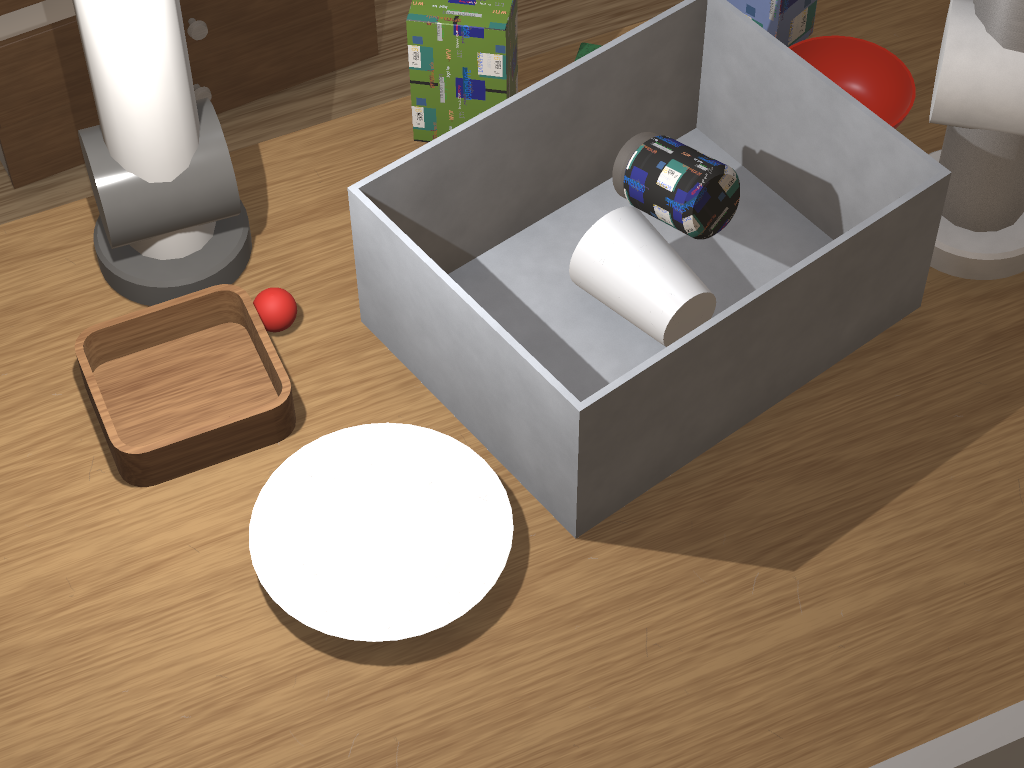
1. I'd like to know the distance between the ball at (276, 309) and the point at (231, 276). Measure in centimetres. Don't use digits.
eight centimetres
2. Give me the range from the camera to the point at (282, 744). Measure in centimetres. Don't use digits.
one hundred fifty-three centimetres
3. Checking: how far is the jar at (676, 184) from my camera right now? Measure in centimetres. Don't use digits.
one hundred seventy centimetres
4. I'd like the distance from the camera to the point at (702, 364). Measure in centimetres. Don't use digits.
one hundred fifty-nine centimetres
